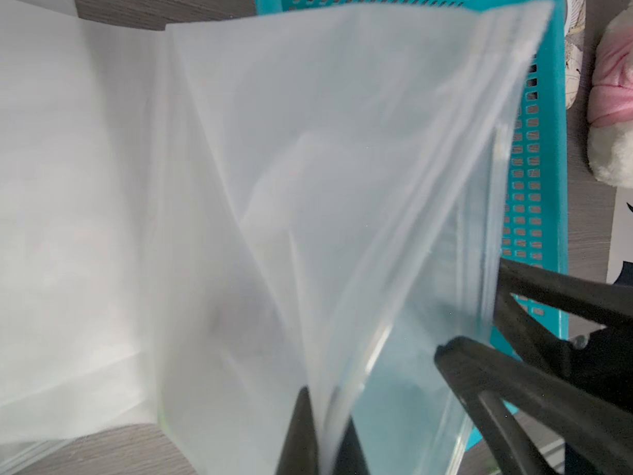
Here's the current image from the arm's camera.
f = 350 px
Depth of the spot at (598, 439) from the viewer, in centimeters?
Approximately 9.0cm.
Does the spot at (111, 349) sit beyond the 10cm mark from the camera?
yep
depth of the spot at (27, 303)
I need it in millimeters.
I'd say 212mm.
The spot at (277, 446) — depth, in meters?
Looks like 0.196m.
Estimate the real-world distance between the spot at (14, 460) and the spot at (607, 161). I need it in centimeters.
~65.5cm
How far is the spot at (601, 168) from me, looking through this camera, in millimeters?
I'd estimate 468mm.
